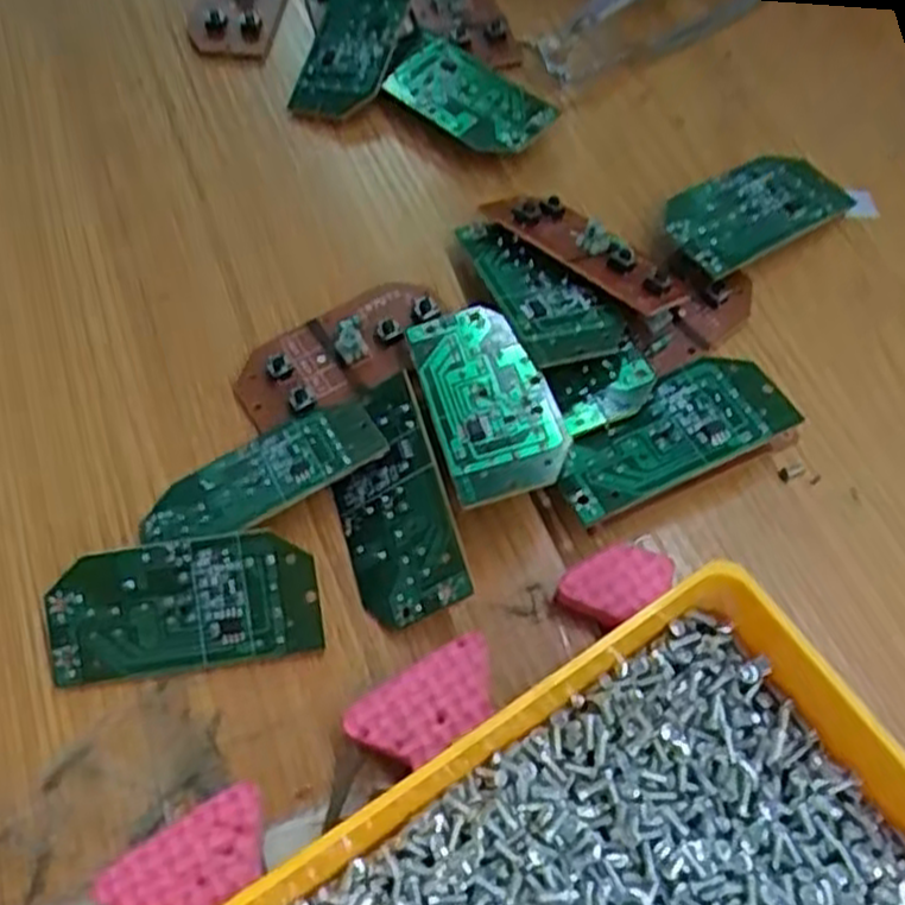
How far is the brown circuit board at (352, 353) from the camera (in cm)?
24.4
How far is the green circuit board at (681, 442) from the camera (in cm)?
22.2
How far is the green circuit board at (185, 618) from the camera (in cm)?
20.7
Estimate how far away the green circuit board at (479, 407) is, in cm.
22.3
